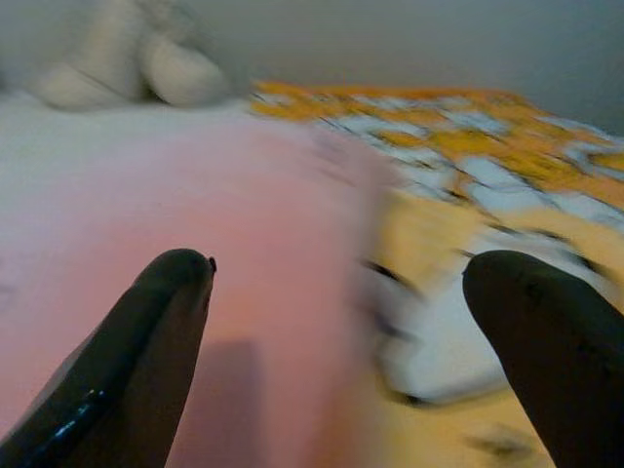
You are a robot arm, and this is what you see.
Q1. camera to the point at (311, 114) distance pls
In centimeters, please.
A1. About 90.1 cm from the camera.

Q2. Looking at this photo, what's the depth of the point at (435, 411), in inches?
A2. 7.9 in.

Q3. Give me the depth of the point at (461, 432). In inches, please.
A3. Approximately 7.5 in.

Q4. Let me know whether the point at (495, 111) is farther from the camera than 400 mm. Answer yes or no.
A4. Yes

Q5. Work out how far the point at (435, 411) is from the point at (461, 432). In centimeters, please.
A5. About 1.5 cm, straight-line.

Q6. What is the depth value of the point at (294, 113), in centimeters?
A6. It's 89.9 cm away.

